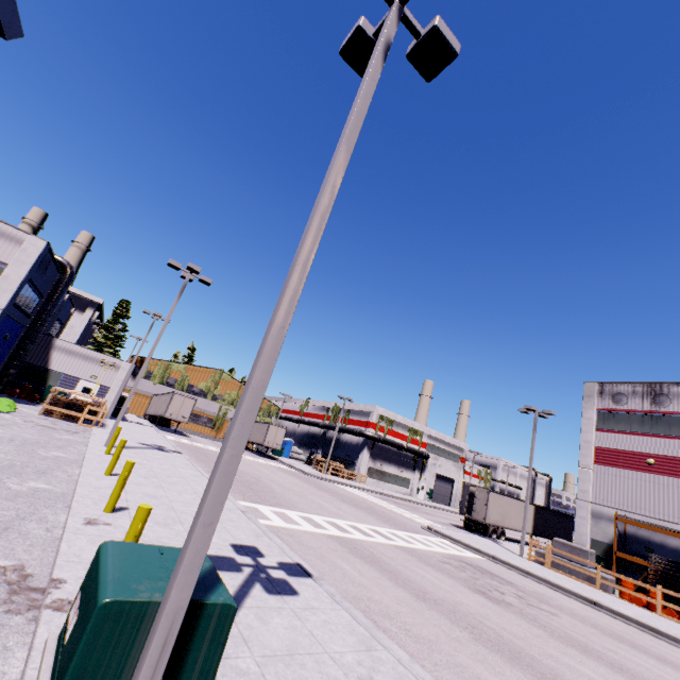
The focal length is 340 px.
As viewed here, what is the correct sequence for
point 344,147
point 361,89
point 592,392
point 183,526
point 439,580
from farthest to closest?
point 592,392 → point 439,580 → point 183,526 → point 361,89 → point 344,147

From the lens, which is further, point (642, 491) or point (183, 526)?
point (642, 491)

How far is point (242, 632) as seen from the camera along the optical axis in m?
5.03

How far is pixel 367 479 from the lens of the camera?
48.3 m

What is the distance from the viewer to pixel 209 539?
310 centimetres

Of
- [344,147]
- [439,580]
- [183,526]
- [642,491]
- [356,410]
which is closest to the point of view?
[344,147]

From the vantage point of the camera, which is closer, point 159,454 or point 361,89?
point 361,89

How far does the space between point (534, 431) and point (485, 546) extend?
8692 mm

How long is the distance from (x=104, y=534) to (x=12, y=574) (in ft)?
6.30

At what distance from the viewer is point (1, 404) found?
17.7m

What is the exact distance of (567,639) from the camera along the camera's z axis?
394 inches

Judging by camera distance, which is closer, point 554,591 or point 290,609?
point 290,609

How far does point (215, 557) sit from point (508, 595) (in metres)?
11.7

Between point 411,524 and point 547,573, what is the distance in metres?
8.21

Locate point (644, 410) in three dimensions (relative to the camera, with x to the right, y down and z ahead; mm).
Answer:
(23950, 5559, 26750)

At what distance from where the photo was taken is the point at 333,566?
1001 centimetres

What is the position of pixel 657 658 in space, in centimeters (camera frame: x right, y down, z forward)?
(1008, 1011, 1080)

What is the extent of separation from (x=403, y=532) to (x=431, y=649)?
13.6 metres

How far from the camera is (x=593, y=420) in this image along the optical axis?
95.1 feet

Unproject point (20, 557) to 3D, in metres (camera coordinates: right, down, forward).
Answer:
(-5.14, 3.50, 5.48)

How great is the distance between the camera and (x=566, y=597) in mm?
15625

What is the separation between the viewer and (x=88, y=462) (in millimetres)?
12219

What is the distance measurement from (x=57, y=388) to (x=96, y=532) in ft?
63.9
